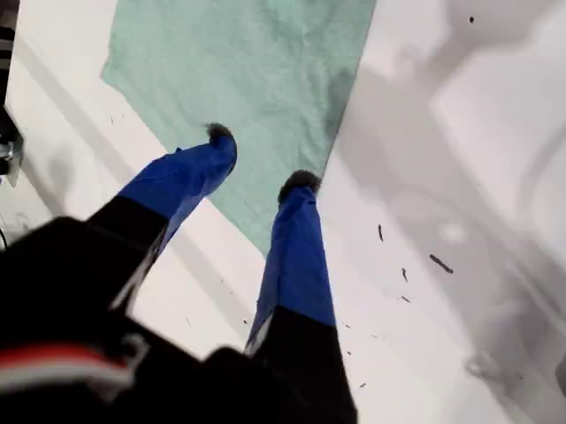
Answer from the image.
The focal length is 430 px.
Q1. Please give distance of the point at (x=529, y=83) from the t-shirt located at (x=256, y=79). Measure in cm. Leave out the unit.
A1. 17.4

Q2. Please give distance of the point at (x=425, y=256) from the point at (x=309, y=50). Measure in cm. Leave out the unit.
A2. 15.1

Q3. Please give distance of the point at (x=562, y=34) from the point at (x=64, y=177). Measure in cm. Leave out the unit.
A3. 49.7

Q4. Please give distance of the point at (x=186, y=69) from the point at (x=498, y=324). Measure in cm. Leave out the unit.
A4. 29.4

